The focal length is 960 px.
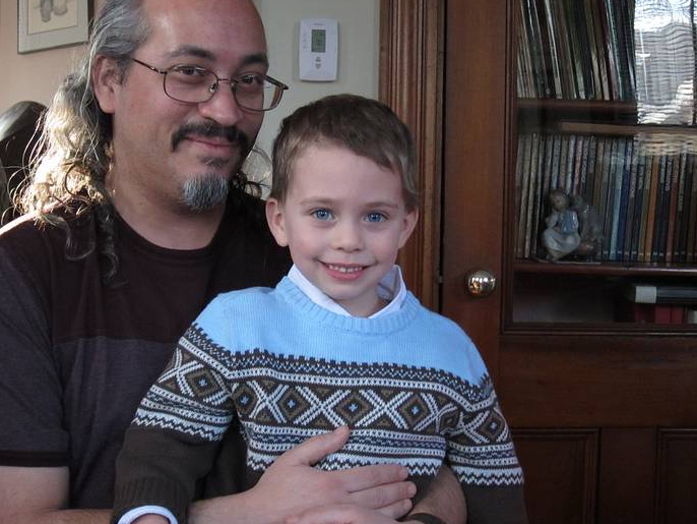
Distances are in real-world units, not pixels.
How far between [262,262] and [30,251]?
0.38 m

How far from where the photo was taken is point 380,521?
119 cm

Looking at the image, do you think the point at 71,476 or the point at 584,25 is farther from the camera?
the point at 584,25

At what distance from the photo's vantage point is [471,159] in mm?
2441

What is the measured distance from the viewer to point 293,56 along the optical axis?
100 inches

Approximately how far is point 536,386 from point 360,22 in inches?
41.4

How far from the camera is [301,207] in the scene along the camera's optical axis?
1.24 metres

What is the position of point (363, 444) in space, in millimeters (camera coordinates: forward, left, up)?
(1225, -19, -232)

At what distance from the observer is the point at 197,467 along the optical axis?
4.00ft

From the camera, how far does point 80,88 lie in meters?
1.66

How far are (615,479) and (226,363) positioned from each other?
1588 millimetres

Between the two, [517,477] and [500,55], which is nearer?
[517,477]

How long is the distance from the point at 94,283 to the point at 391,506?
537mm

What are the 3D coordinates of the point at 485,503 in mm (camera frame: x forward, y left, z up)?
(1343, -190, -336)

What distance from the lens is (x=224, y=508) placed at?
1.22 metres

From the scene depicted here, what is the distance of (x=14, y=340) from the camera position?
1306 millimetres

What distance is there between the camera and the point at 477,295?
244 cm

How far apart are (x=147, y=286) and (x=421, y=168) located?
1128 millimetres

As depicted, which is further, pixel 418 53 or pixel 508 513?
pixel 418 53

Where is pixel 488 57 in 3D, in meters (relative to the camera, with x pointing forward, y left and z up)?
(2.43, -0.35, 0.52)

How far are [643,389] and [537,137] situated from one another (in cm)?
69
